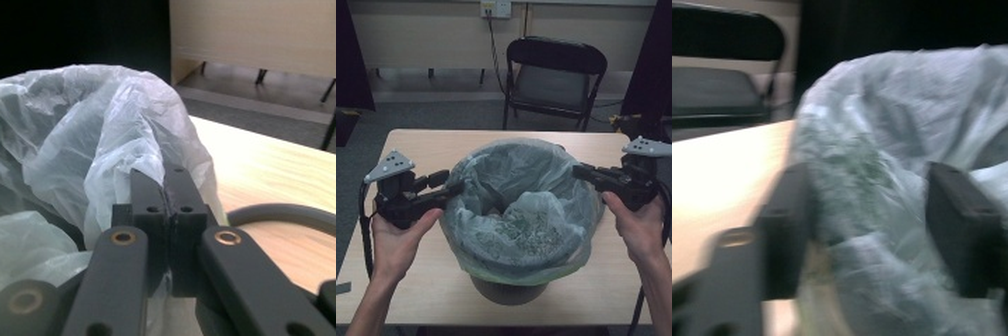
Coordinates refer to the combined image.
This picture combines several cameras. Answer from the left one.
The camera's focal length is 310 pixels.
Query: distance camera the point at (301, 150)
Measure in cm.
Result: 54.4 cm
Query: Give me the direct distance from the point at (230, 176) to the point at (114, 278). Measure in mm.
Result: 469 mm
